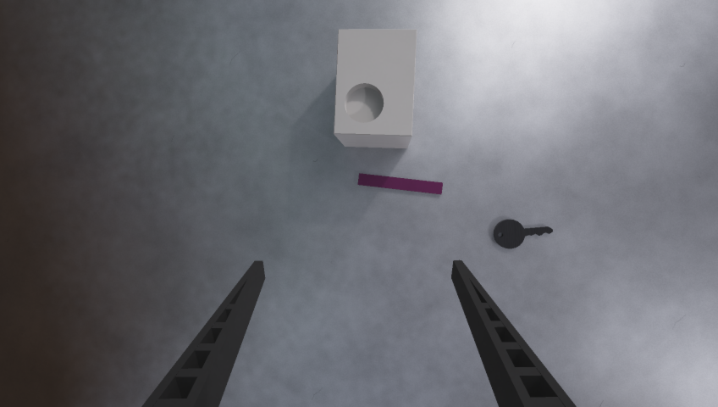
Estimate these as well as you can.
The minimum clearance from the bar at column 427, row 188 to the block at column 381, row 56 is 2.3 centimetres.
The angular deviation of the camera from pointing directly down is 5 deg.
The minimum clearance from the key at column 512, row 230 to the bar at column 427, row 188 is 5.3 centimetres.
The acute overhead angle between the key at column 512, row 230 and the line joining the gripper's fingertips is 23 deg.
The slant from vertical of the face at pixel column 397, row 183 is 90 deg.
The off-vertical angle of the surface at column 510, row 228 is 90 deg.
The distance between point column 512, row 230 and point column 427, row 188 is 7.9 centimetres.
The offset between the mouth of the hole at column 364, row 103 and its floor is 1.0 centimetres.
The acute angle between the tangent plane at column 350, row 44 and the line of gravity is 90 deg.
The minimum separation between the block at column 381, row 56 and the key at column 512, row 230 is 10.0 centimetres.
